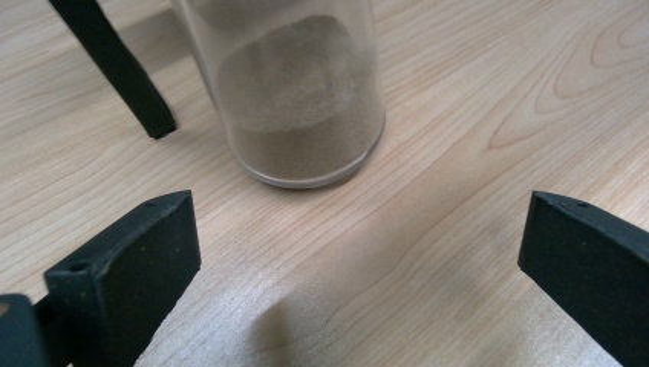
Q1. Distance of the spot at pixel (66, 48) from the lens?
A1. 30.1 centimeters.

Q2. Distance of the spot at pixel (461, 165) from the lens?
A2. 18.6 centimeters.

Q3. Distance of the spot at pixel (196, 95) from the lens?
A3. 24.4 centimeters.

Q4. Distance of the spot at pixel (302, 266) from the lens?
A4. 16.2 centimeters.

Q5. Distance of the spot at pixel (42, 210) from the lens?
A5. 19.4 centimeters.

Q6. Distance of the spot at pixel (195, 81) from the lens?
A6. 25.4 centimeters.

